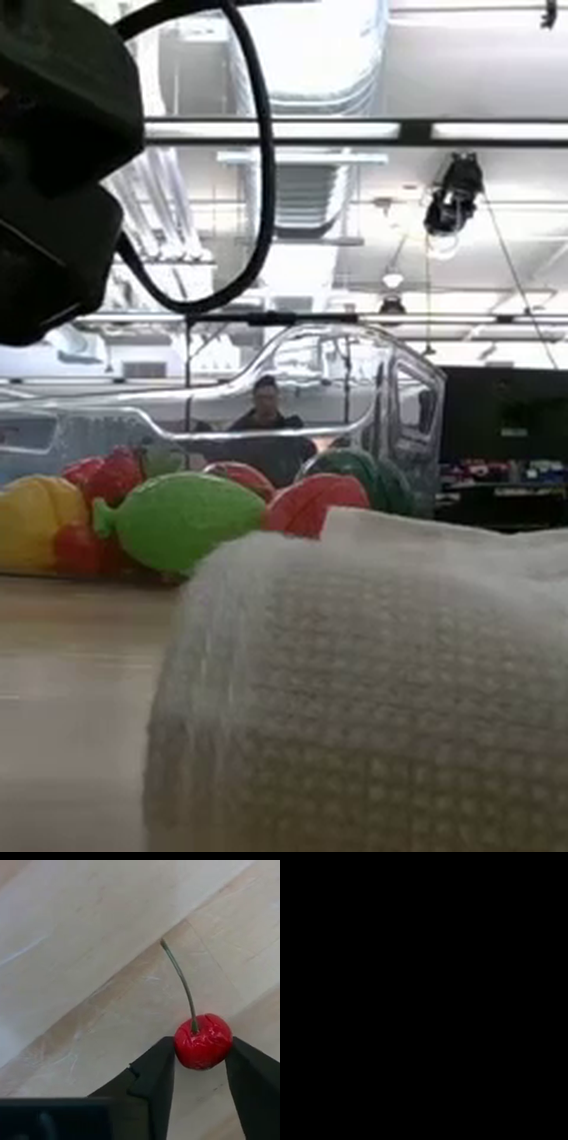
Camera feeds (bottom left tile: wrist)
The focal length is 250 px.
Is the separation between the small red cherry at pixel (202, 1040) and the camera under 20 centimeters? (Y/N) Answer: Y
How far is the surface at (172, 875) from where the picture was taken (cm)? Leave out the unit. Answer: 9
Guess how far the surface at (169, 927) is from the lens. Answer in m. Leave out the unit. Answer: 0.09
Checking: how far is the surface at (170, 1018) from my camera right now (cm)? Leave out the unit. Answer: 11
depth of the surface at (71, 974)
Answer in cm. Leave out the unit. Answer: 10
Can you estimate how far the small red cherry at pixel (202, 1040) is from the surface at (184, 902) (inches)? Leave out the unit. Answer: 2
